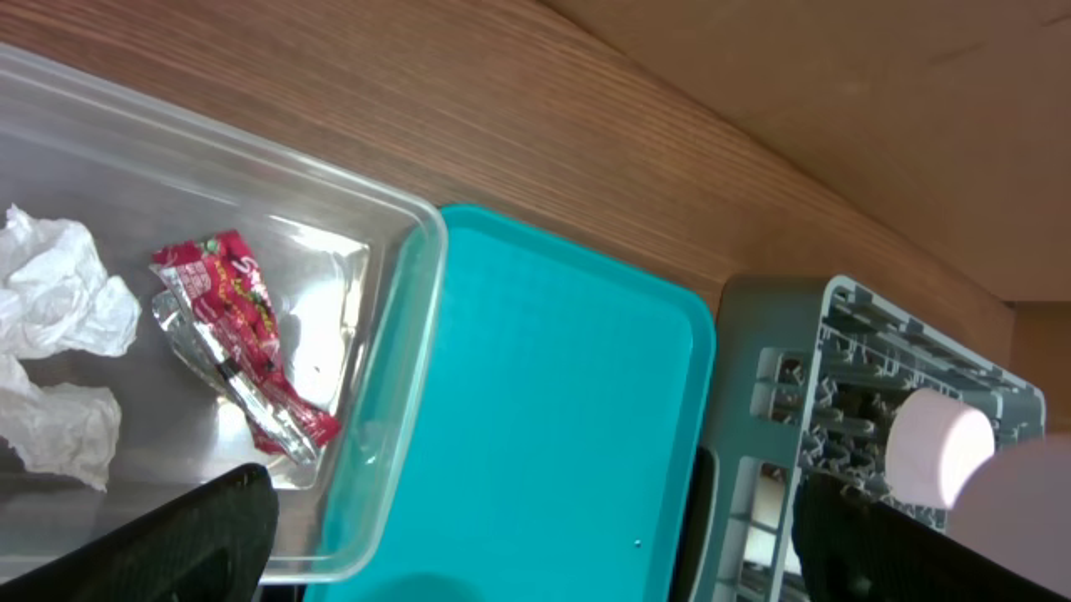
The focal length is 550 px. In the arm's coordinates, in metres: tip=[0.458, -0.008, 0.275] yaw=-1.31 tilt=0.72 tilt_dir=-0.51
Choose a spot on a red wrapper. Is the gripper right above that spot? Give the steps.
Red wrapper: pixel (218, 270)
Where the gripper would land: (297, 367)
Error right in the picture ≈ -0.044 m
Error up in the picture ≈ 0.055 m
Picture right, in the arm's axes = (cos(yaw), sin(yaw)) = (cos(-1.31), sin(-1.31)) = (0.258, -0.966)
Picture up, in the arm's axes = (-sin(yaw), cos(yaw)) = (0.966, 0.258)
Move = error right · picture right + error up · picture up = -0.044 · (0.258, -0.966) + 0.055 · (0.966, 0.258) = (0.042, 0.057) m
Target = tip + move = (0.458, -0.008) + (0.042, 0.057) = (0.500, 0.049) m
Length of the move = √(0.042² + 0.057²) = 0.071 m
Lined up (within 0.02 m)? 0.071 ≥ 0.02, so no
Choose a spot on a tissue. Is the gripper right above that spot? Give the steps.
Tissue: pixel (57, 418)
Where the gripper would land: (297, 367)
Error right in the picture ≈ -0.110 m
Error up in the picture ≈ -0.020 m
Picture right, in the arm's axes = (cos(yaw), sin(yaw)) = (cos(-1.31), sin(-1.31)) = (0.258, -0.966)
Picture up, in the arm's axes = (-sin(yaw), cos(yaw)) = (0.966, 0.258)
Move = error right · picture right + error up · picture up = -0.110 · (0.258, -0.966) + (-0.020) · (0.966, 0.258) = (-0.048, 0.101) m
Target = tip + move = (0.458, -0.008) + (-0.048, 0.101) = (0.410, 0.093) m
Length of the move = √((-0.048)² + 0.101²) = 0.112 m
Lined up (within 0.02 m)? 0.112 ≥ 0.02, so no
